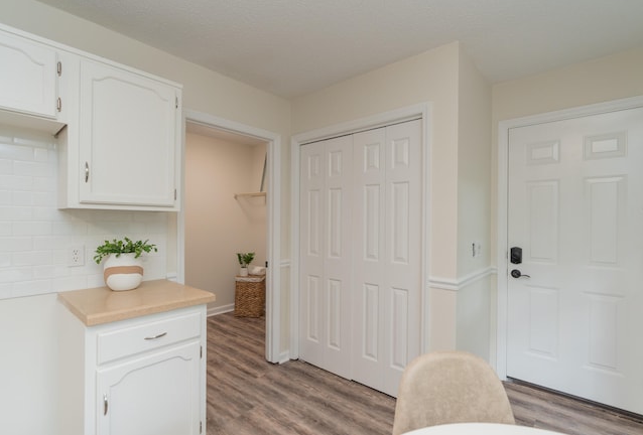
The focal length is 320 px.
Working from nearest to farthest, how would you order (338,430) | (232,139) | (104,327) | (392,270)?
(104,327)
(338,430)
(392,270)
(232,139)

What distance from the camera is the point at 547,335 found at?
8.24 ft

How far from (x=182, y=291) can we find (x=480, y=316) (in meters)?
2.18

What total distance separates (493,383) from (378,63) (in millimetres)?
2138

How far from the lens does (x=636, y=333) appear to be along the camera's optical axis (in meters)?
2.18

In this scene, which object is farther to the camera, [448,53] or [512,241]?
[512,241]

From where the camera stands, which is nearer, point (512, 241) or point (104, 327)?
point (104, 327)

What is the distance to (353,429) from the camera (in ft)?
6.61

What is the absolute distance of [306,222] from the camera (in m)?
2.99

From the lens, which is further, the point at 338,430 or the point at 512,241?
the point at 512,241

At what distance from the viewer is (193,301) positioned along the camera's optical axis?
5.49 ft

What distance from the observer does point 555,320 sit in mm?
2476

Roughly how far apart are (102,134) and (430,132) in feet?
6.41

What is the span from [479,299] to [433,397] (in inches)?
63.7

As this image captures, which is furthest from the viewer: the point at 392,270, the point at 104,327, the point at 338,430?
the point at 392,270

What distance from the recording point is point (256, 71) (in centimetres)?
251

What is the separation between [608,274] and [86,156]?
3.37m

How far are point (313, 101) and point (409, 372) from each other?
244 centimetres

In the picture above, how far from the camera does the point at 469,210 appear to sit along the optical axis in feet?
7.49

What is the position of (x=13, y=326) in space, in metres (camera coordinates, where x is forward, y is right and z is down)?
(1.62, -1.56, 0.55)

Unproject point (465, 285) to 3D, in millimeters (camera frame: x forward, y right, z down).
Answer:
(2188, 980, 464)

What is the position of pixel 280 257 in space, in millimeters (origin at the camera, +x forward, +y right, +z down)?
(3004, -383, 373)

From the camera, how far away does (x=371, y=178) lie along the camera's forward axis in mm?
2529
